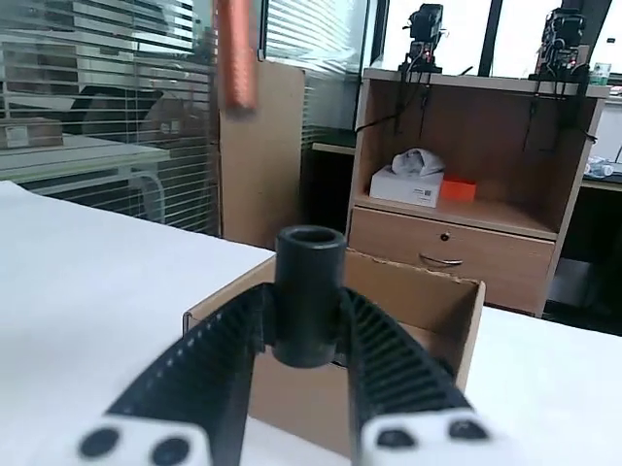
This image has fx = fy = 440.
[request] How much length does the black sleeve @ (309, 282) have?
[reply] 1.6 in
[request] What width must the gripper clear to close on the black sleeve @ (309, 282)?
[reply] 0.7 in
